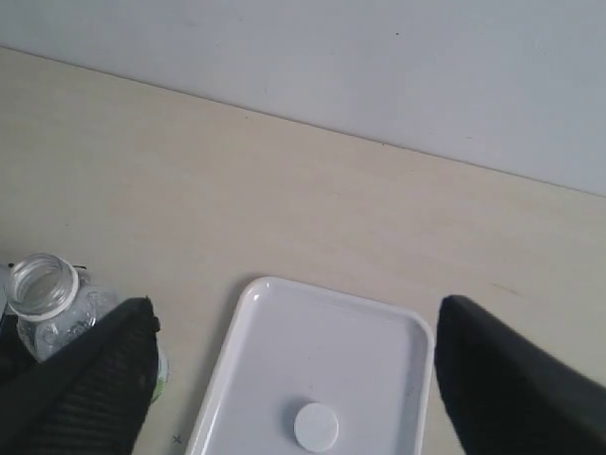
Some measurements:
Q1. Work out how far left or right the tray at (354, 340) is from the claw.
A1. 6.3 cm to the right

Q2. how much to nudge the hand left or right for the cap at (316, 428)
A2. 2.2 cm to the right

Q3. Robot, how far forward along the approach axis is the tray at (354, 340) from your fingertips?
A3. 30.5 cm

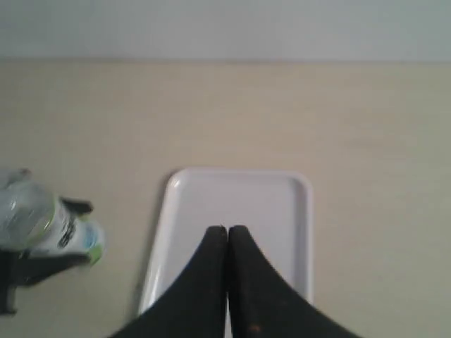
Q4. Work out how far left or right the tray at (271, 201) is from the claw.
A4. 6.2 cm to the right

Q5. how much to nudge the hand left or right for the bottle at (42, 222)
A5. 17.8 cm to the left

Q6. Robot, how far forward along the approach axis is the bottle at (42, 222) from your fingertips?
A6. 20.1 cm

